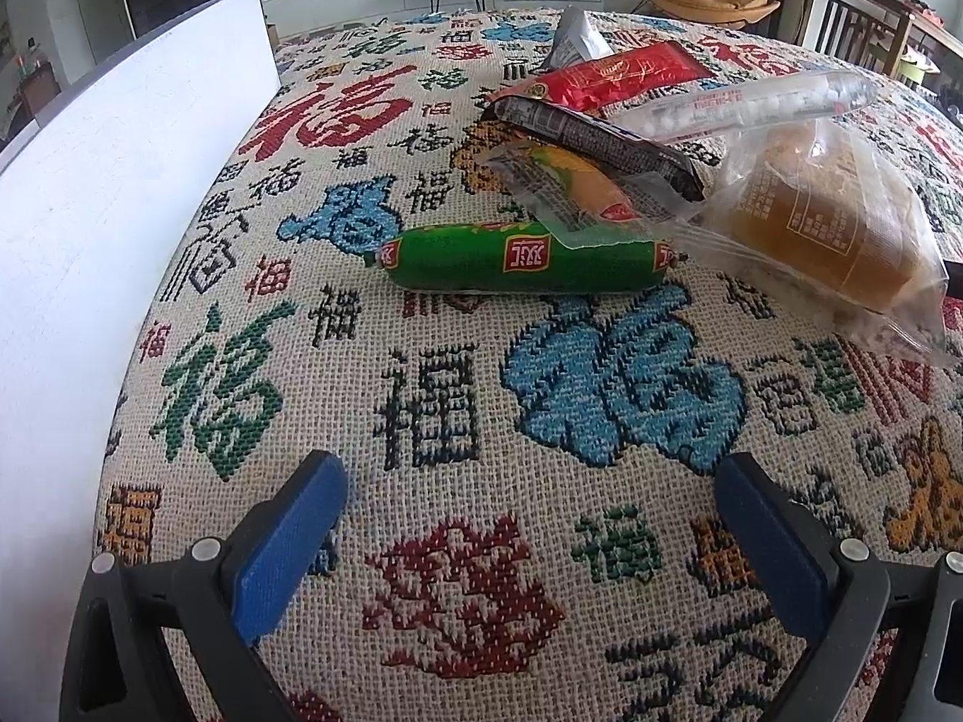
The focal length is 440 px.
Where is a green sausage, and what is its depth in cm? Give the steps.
Pixel: (522, 265)
Endpoints: (373, 256), (676, 259)
Size in the image = √((676 - 373)² + (259 - 256)²) = 303 px
True size ≈ 9.9 cm
Distance = focal length · true size / size in the image = 440 · 9.9 / 303 = 14.4 cm
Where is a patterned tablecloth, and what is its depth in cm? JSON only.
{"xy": [452, 410], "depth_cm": 12.3}
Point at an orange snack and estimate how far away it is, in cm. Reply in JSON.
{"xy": [579, 184], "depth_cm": 15.2}
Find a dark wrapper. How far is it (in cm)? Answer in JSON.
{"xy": [593, 141], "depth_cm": 17.5}
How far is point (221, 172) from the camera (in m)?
0.209
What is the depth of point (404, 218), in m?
0.173
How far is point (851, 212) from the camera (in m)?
0.110
